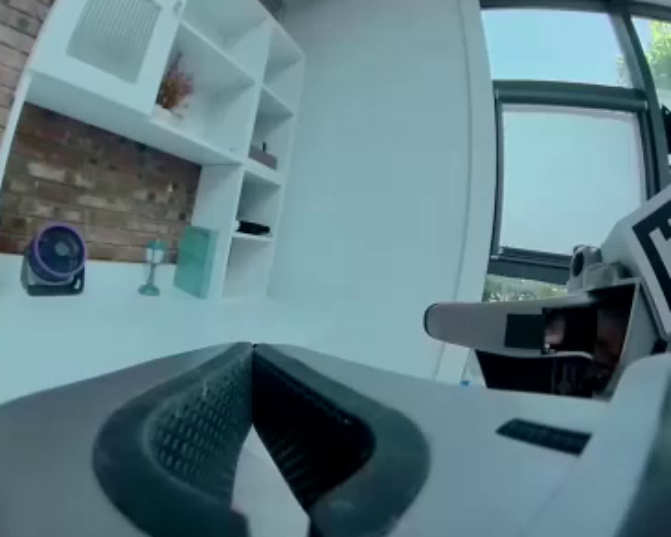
I want to know how far the cabinet door at (116,17) is from the camera.
(A) 13 in (B) 97 in (C) 49 in (D) 25 in
Answer: A
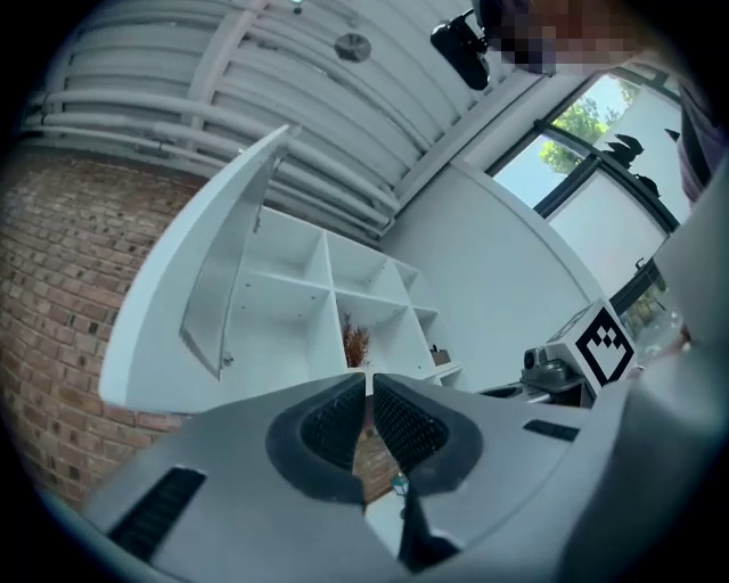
I want to know how far the surface at (510,298) is from the camera.
(A) 31 in (B) 46 in
Answer: A
